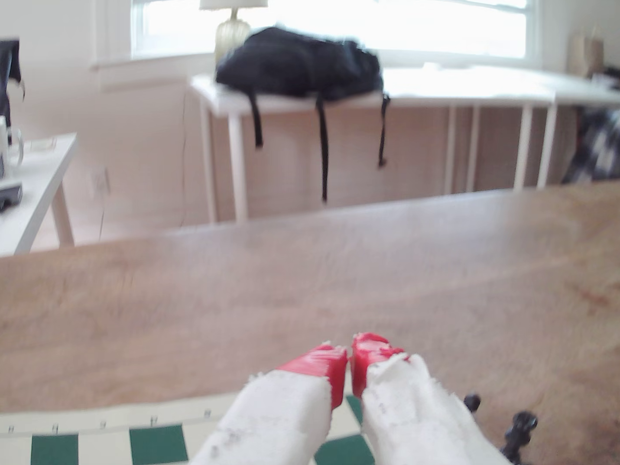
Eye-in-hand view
<question>Figure out whether the point at <303, 97> or the point at <561, 414> is nearer the camera.</question>
<answer>the point at <561, 414></answer>
<question>The point at <397, 299> closer than 0.2m to the lens? Return a boolean.</question>
<answer>false</answer>
<question>Would you say the point at <267, 50> or the point at <92, 192> is farther from the camera?</question>
<answer>the point at <92, 192></answer>
<question>what's the real distance the point at <303, 97> to the point at <267, 50>
Give it in m.</question>
<answer>0.144m</answer>
<question>Please tell me the depth of the point at <351, 138> as seen from the camera. Give it in m.</question>
<answer>2.299m</answer>
<question>Has the point at <340, 227> got more than 0.8m of space between it and the camera? Return a boolean.</question>
<answer>false</answer>
